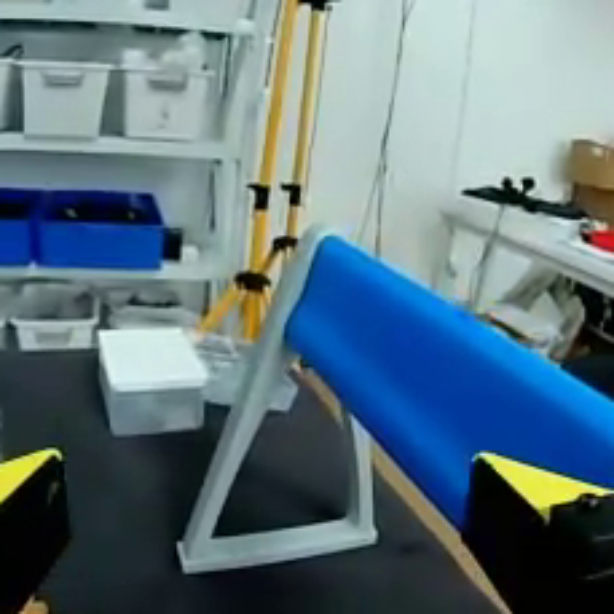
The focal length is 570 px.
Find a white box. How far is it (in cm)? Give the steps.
Position in the image: (148, 365)
Opposite edges: (103, 384), (207, 377)
Span in the image = √((207 − 103)² + (384 − 377)²) = 104 px
True span ≈ 10.8 cm
Depth = focal length × true span ÷ span in the image = 570 × 10.8 ÷ 104 = 59.2 cm
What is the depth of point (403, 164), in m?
2.691
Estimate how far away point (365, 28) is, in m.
2.430
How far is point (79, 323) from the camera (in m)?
1.812
